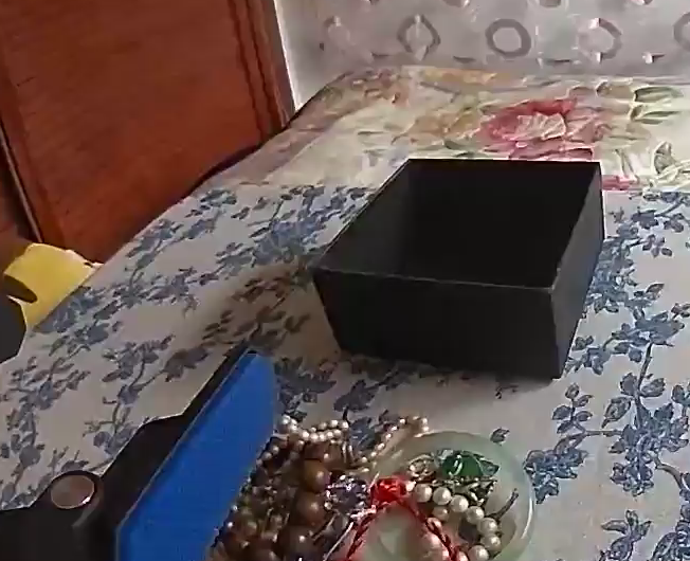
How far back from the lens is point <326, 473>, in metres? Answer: The depth is 0.255 m.
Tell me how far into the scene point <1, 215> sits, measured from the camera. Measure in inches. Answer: The depth is 37.8 in.
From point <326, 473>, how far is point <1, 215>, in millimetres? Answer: I get 914 mm.
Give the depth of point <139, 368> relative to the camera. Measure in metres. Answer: That's 0.404 m.
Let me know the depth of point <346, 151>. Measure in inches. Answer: 50.1 in from the camera.
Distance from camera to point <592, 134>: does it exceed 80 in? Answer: no
